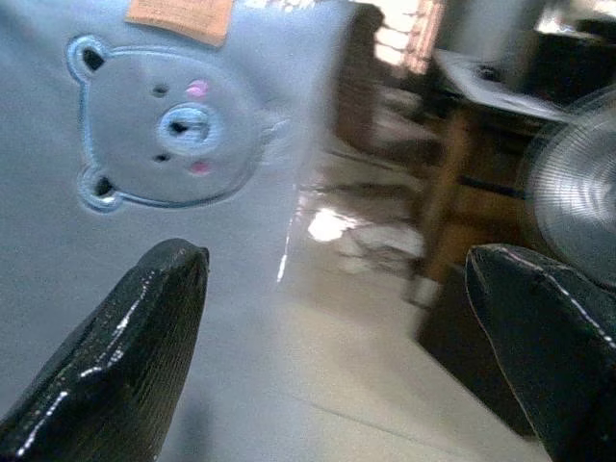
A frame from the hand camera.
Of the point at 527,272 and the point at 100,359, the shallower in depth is the point at 100,359.
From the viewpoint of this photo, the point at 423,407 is 37.1 inches away.
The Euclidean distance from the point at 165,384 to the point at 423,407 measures 39.7 inches.
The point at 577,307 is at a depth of 2.6 inches.
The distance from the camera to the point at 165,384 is 2.9 inches.
